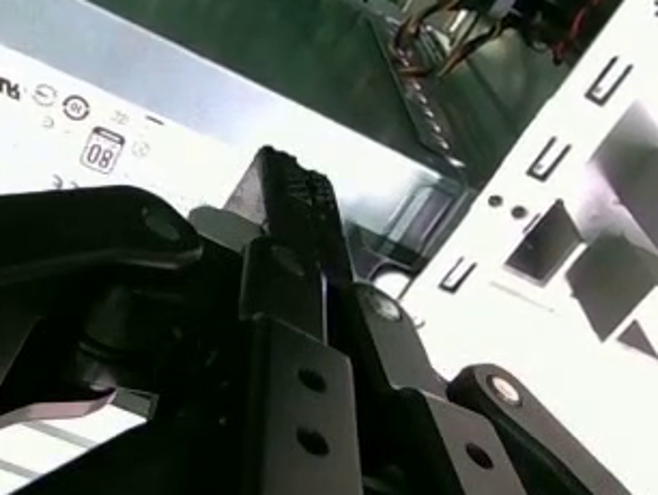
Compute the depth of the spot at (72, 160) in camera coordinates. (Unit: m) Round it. approx. 0.22 meters
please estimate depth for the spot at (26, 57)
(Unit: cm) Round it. approx. 20 centimeters
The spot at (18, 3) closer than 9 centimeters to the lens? no
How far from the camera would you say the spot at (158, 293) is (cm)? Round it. approx. 11 centimeters
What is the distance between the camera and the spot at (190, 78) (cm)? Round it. approx. 21 centimeters
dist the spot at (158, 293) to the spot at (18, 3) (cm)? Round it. approx. 12 centimeters
